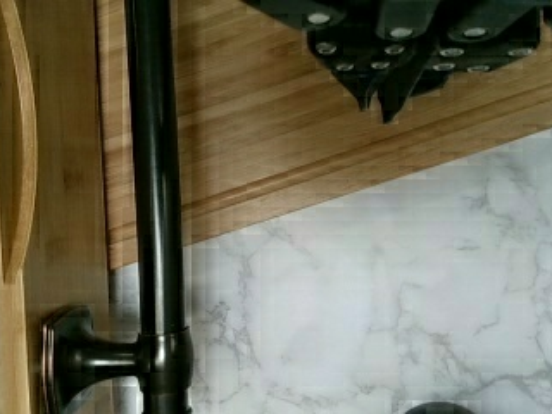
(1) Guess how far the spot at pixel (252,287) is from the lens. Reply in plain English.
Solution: 13.5 inches, roughly.
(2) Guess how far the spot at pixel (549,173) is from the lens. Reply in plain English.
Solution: 12.8 inches, roughly.
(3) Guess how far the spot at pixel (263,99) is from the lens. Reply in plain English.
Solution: 12.7 inches, roughly.
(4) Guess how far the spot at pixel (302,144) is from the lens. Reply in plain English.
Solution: 12.7 inches, roughly.
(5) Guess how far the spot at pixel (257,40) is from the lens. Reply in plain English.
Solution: 12.7 inches, roughly.
